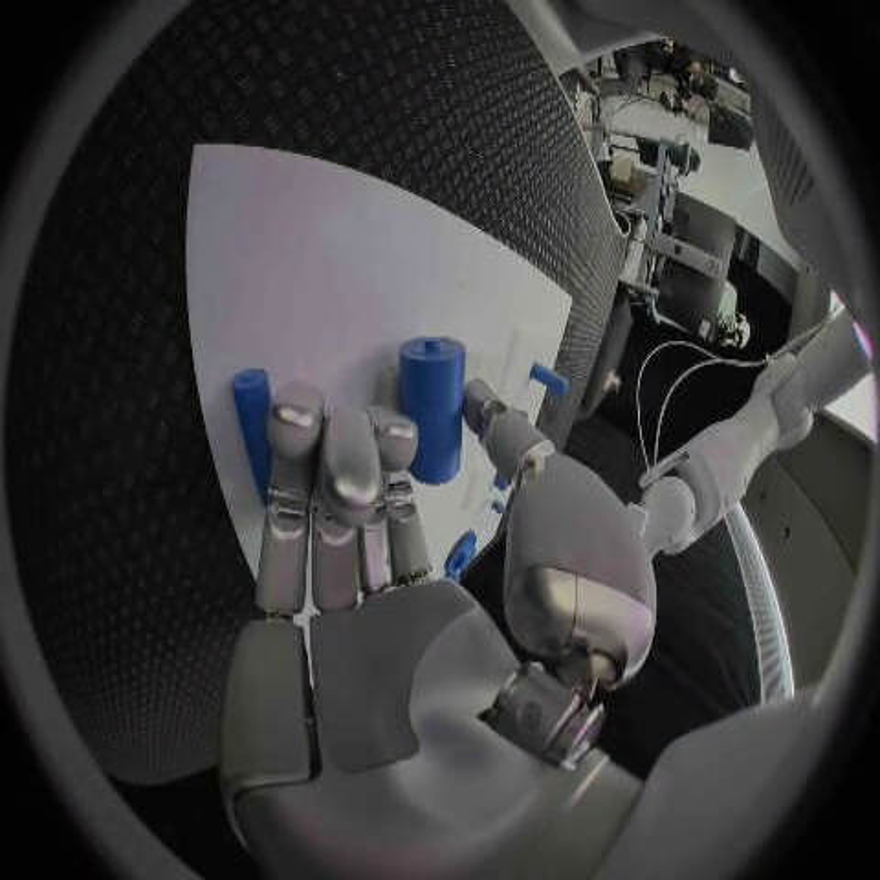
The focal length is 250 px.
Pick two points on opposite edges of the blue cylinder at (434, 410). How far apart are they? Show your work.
Actual size ≈ 3.1 cm
Edge pixels: (402, 410), (461, 410)
Size in pixels = 461 − 402 = 59 px
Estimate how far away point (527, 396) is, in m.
0.29
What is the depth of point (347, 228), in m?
0.09
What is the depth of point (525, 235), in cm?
17.1
